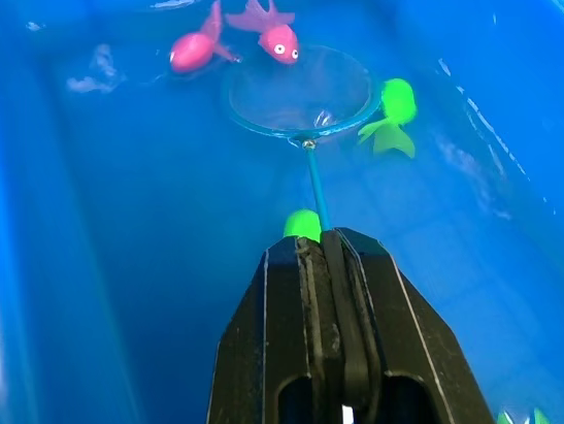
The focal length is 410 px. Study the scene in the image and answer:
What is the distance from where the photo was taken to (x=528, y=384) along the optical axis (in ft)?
0.456

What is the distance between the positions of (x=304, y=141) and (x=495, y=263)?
0.091 m

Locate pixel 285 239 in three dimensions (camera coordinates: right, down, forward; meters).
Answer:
(0.001, 0.006, 0.084)

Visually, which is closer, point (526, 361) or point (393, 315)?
point (393, 315)

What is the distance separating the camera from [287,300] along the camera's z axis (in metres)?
0.066

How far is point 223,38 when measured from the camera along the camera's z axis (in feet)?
0.635

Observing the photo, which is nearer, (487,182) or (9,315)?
(9,315)

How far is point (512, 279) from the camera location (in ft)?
0.518

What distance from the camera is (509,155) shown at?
0.175 m

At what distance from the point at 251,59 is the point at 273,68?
0.012 metres

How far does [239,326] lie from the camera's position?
64 millimetres

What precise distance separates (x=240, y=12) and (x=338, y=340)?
7.18 inches

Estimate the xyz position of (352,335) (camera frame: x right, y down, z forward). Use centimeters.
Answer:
(1.1, 1.9, 6.3)

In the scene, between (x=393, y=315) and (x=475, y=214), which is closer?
(x=393, y=315)

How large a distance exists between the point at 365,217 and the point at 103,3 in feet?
0.495

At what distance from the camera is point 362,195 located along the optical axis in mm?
169

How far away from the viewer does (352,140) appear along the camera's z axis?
0.585 feet

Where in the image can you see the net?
[300, 91]
